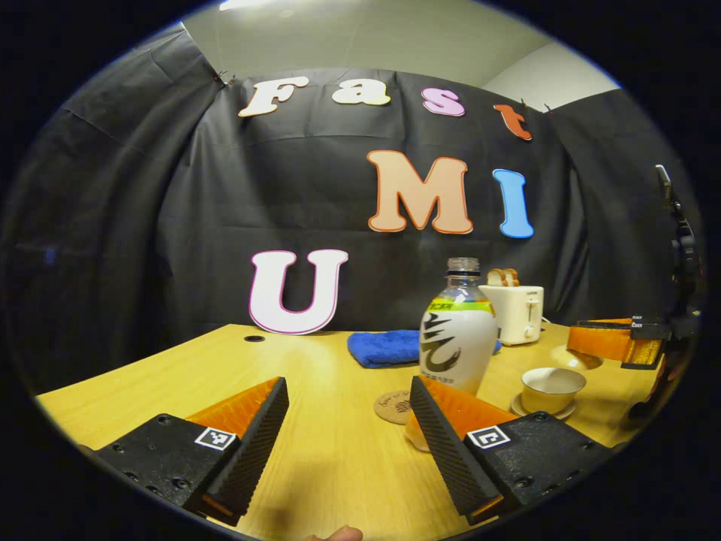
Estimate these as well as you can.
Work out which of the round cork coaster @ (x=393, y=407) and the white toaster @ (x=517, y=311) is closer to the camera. The round cork coaster
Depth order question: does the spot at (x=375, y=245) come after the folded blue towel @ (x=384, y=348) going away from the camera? Yes
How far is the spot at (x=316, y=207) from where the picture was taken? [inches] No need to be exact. 30 inches
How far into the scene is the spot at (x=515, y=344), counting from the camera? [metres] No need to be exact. 0.53 metres
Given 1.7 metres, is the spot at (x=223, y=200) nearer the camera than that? Yes
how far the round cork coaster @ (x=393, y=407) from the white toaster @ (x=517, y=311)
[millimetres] 460 millimetres
